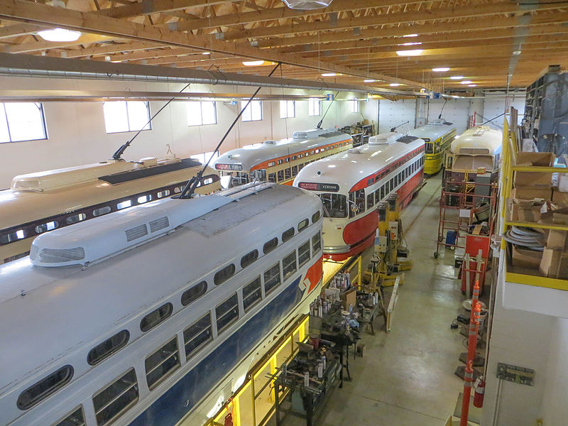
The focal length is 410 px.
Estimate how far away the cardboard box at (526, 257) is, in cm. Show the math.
Endpoints: (511, 254), (541, 260)
True size ≈ 27.7 cm
Size in the image = sqrt((541 - 511)^2 + (260 - 254)^2) = 31 px
Depth = focal length * true size / size in the image = 410 * 27.7 / 31 = 366.4 cm
